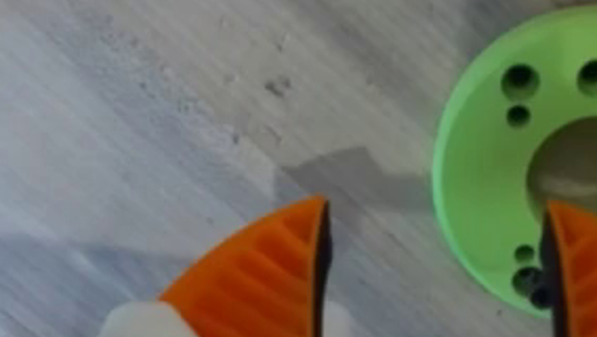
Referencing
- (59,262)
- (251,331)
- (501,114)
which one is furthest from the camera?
(59,262)

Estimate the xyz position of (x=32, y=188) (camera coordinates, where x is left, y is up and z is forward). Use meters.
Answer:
(0.083, -0.007, 0.263)

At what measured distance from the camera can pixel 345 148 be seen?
23.1 cm

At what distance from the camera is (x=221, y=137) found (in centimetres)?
24.0

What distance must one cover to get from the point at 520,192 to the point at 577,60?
39mm

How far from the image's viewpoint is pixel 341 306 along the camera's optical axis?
0.822 ft

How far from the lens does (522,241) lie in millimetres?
205

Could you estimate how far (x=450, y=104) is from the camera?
204 mm

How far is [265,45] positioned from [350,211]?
5.5 centimetres

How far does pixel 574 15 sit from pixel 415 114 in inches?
2.17

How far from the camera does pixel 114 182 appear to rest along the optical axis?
0.835 feet

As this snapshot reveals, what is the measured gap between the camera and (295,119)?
0.232 metres

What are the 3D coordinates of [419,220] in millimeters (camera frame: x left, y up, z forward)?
(-37, -16, 233)

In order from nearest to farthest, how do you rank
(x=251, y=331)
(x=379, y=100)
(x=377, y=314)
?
(x=251, y=331), (x=379, y=100), (x=377, y=314)

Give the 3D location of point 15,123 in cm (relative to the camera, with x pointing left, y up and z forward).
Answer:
(8.5, 1.3, 25.6)

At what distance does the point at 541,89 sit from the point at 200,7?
99 mm

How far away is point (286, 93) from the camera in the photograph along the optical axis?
0.753 feet

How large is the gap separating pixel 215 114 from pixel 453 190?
0.076 meters

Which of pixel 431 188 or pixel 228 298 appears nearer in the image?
pixel 228 298

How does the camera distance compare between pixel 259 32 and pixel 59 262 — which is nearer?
pixel 259 32

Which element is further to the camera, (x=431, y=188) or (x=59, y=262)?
(x=59, y=262)

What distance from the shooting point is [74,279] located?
27.2 centimetres

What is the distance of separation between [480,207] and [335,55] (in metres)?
0.060
